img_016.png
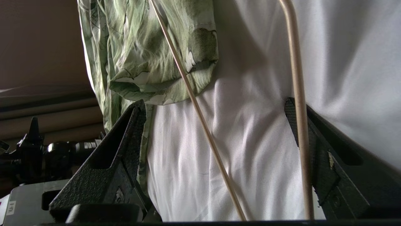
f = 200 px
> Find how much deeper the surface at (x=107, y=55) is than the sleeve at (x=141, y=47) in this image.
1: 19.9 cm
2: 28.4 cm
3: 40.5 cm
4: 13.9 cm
1
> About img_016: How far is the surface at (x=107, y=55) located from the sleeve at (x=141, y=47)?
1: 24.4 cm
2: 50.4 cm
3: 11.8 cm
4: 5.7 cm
1
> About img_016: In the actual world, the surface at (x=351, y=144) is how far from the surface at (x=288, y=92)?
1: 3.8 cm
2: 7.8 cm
1
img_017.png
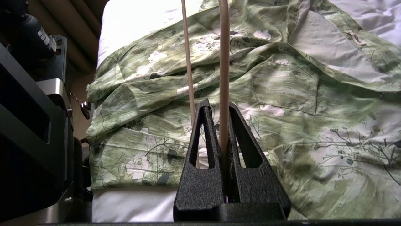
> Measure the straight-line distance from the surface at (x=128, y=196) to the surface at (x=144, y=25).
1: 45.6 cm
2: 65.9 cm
1
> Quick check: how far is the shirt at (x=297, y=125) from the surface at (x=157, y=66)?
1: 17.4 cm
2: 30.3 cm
2
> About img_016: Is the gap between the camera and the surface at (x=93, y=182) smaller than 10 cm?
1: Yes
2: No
1
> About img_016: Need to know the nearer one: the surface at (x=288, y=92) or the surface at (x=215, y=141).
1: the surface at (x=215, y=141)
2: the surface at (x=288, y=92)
2
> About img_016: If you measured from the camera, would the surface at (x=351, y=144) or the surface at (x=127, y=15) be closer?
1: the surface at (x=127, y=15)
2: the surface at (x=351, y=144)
2
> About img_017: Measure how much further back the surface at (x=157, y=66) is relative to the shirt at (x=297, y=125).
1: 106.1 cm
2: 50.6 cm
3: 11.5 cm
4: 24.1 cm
3
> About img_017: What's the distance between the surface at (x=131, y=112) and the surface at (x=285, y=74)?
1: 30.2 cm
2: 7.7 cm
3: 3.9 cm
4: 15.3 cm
1
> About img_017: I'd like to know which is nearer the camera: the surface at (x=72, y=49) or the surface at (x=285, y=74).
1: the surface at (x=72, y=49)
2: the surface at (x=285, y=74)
2
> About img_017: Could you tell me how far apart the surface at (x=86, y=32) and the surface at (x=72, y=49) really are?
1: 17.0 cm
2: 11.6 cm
1
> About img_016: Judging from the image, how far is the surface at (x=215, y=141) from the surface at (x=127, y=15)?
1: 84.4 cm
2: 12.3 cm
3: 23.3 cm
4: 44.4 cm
3
